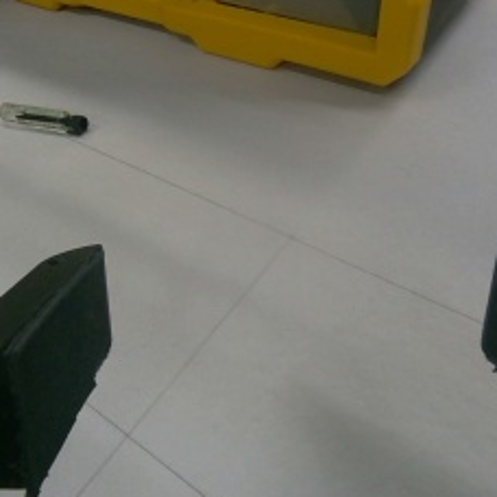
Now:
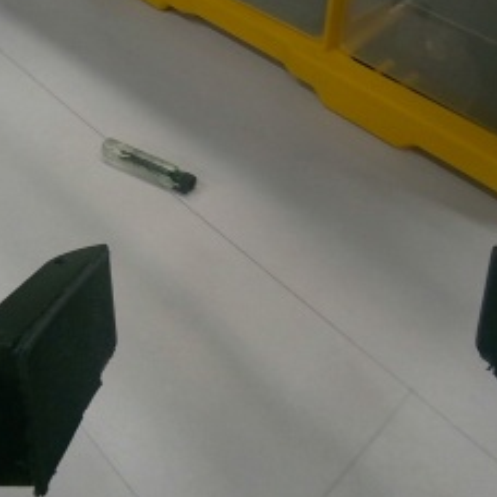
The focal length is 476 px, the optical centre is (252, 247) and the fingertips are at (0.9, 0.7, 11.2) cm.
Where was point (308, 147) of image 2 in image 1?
[191, 83]
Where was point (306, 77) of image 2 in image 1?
[182, 28]
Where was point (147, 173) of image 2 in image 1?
[43, 127]
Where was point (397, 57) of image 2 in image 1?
out of view
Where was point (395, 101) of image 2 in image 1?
[258, 24]
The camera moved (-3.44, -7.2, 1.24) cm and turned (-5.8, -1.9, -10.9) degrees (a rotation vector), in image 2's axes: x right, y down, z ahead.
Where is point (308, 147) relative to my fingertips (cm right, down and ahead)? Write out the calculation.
In image 1: (191, 83)
Lens distortion: small
Corrected for the turn = (191, 83) rotated by (5.8, 1.9, 10.9) degrees = (243, 20)
Disparity in y = 20 − 147 = -127 px
Pixels from centre = 20 − 247 = -227 px
Depth = (focal length × move down − pixels from centre × move ahead) ÷ disparity = (476 × (-7.2) − (-227) × 1.24) ÷ (-127) = (-3427.2 − (-281.48)) ÷ (-127) = -3145.72 ÷ (-127) = 24.8 cm
Right of the camera = (x − centre x) × depth ÷ focal length = (308 − 252) × 24.8 ÷ 476 = 2.9 cm
Down from the camera = (y − centre y) × depth ÷ focal length = (147 − 247) × 24.8 ÷ 476 = -5.2 cm
Offset = (right, down, depth) − fingertips = (2.9, -5.2, 24.8) − (0.9, 0.7, 11.2) = (2.0, -5.9, 13.6) cm
If I closed now, would that point be between the fingertips? no
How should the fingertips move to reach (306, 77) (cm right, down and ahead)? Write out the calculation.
In image 1: (182, 28)
Lens distortion: small
Corrected for the turn = (182, 28) rotated by (5.8, 1.9, 10.9) degrees = (244, -41)
Disparity in y = -41 − 77 = -118 px
Pixels from centre = -41 − 247 = -288 px
Depth = (focal length × move down − pixels from centre × move ahead) ÷ disparity = (476 × (-7.2) − (-288) × 1.24) ÷ (-118) = (-3427.2 − (-357.12)) ÷ (-118) = -3070.08 ÷ (-118) = 26.0 cm
Right of the camera = (x − centre x) × depth ÷ focal length = (306 − 252) × 26.0 ÷ 476 = 2.9 cm
Down from the camera = (y − centre y) × depth ÷ focal length = (77 − 247) × 26.0 ÷ 476 = -9.3 cm
Offset = (right, down, depth) − fingertips = (2.9, -9.3, 26.0) − (0.9, 0.7, 11.2) = (2.0, -10.0, 14.8) cm
If I closed now, would that point be between the fingertips? no
